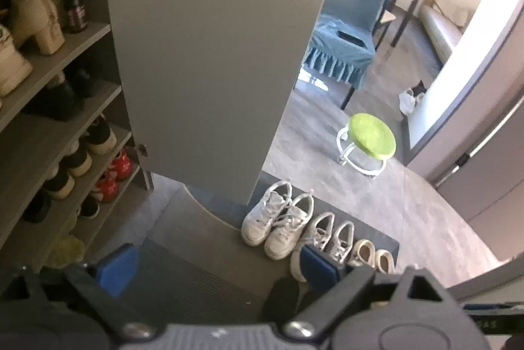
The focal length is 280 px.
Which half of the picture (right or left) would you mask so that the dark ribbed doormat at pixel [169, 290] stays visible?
right
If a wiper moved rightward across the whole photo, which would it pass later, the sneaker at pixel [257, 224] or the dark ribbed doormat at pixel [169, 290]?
the sneaker
